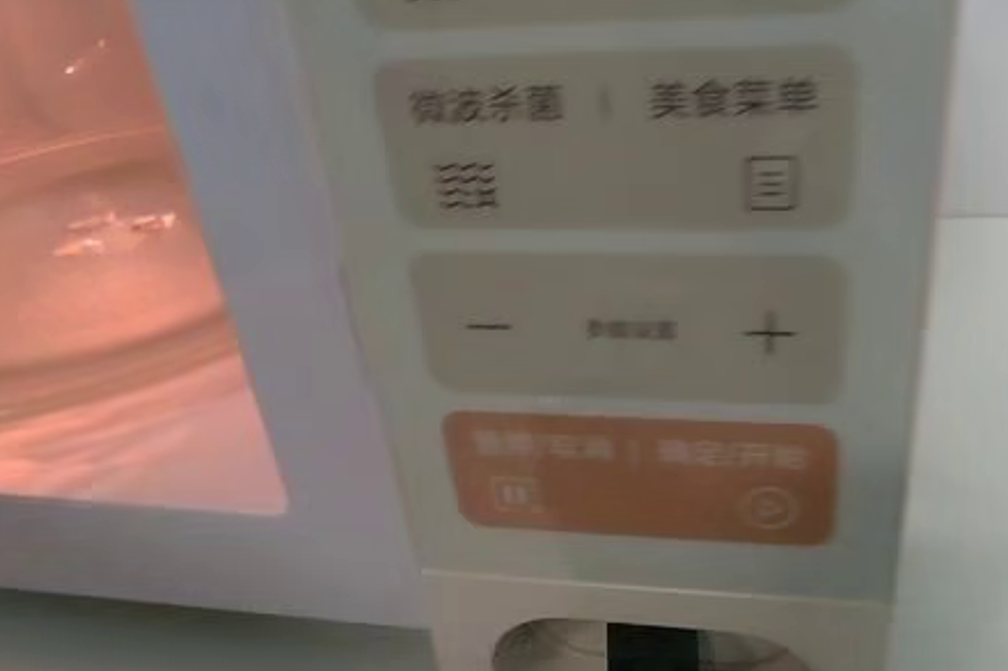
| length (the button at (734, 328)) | 5.8cm |
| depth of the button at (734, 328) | 12.0cm |
